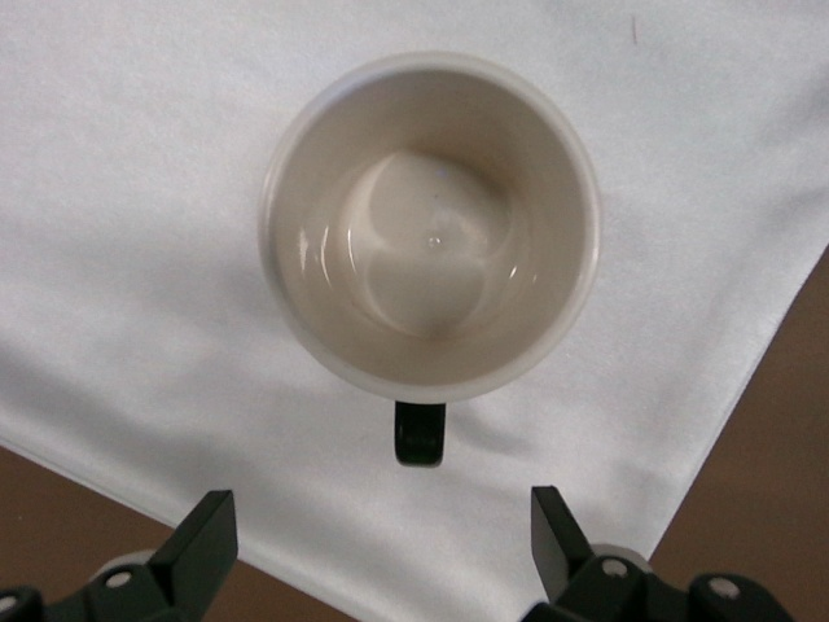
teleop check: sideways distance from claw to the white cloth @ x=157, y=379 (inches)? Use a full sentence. Compared with the fingertips, the white cloth @ x=157, y=379 sits off to the side by 4.2 in left.
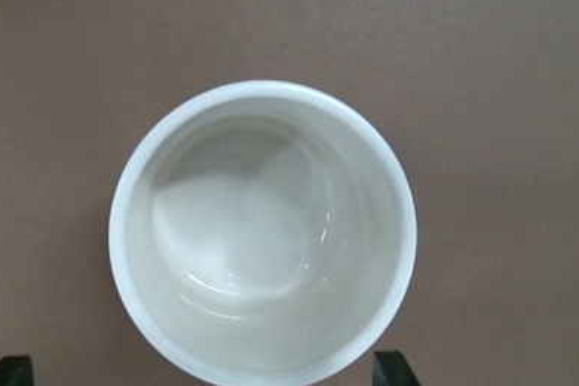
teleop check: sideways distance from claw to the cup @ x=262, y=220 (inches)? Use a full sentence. Compared with the fingertips, the cup @ x=262, y=220 sits off to the side by 0.8 in right.
